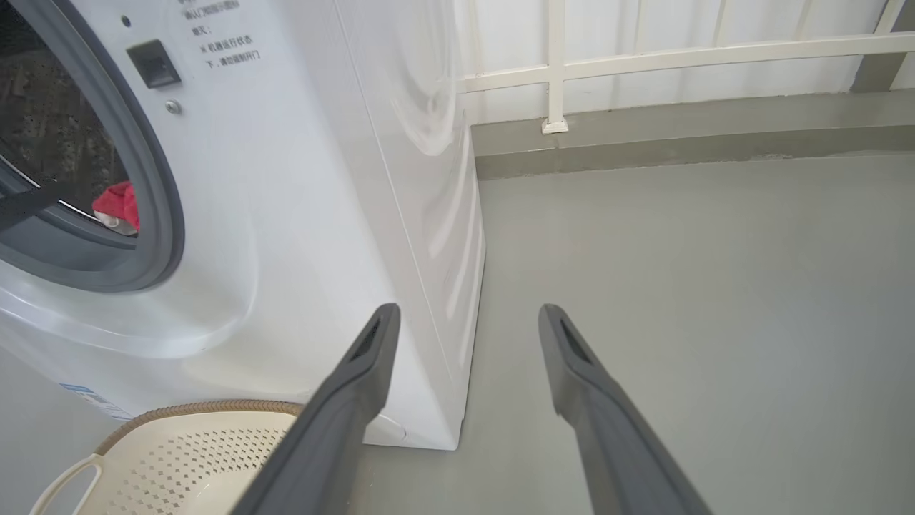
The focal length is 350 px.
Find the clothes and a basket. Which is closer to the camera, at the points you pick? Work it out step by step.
Clothes: at (118, 204), depth ≈ 34.0 cm
Basket: at (201, 451), depth ≈ 43.2 cm
Depths: 34.0 < 43.2
Closer: clothes
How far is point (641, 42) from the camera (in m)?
0.842
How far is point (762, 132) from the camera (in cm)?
79.4
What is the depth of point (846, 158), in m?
0.758
